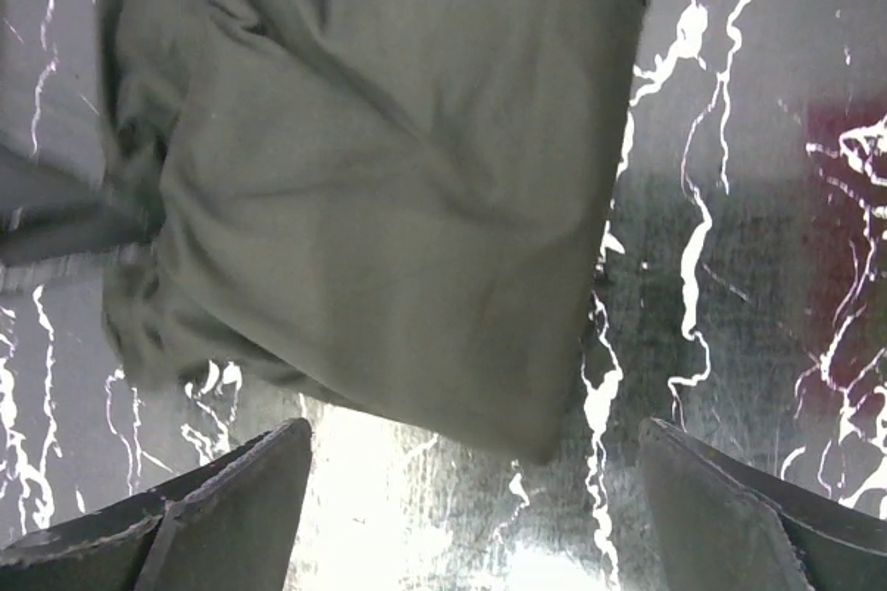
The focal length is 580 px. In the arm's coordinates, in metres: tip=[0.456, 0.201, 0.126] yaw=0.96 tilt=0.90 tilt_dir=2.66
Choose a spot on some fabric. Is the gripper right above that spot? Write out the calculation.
Fabric: at (374, 180)
Spot straight below the gripper: (511, 406)
Error right in the image ≈ -0.059 m
Error up in the image ≈ 0.102 m
Image right, in the arm's axes = (cos(yaw), sin(yaw)) = (cos(0.96), sin(0.96)) = (0.574, 0.819)
Image up, in the arm's axes = (-sin(yaw), cos(yaw)) = (-0.819, 0.574)
Move = error right × image right + error up × image up = -0.059 × (0.574, 0.819) + 0.102 × (-0.819, 0.574) = (-0.117, 0.010) m
Goal = tip + move = (0.456, 0.201) + (-0.117, 0.010) = (0.339, 0.211) m
Distance to move = √((-0.117)² + 0.010²) = 0.117 m
Lined up (within 0.02 m)? 0.117 ≥ 0.02, so no
